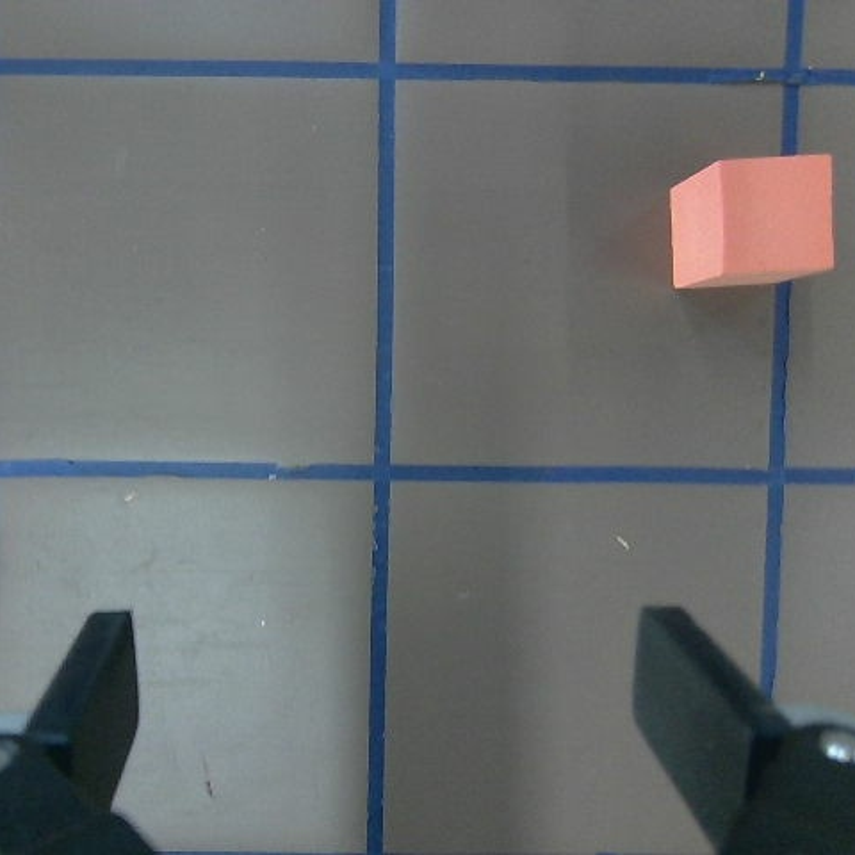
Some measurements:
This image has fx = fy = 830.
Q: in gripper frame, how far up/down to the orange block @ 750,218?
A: up 87 millimetres
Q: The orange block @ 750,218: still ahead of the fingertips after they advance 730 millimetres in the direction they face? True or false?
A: false
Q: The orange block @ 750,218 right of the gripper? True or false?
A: true
